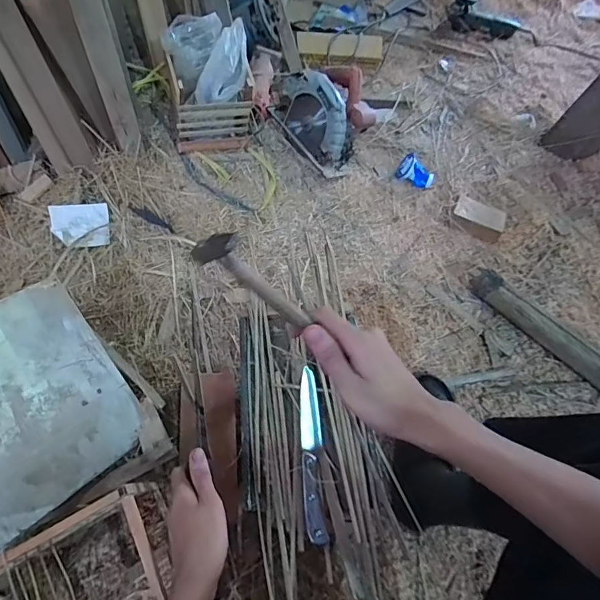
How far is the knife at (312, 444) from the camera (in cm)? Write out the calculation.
Opposite edges: (305, 365), (318, 546)
Real size parallel to the image plane ≈ 22.9 cm
Apparent size = √((318 − 305)² + (546 − 365)²) = 181 px
Focal length ≈ 430 px
Depth = focal length × real size / apparent size = 430 × 22.9 / 181 = 54.4 cm
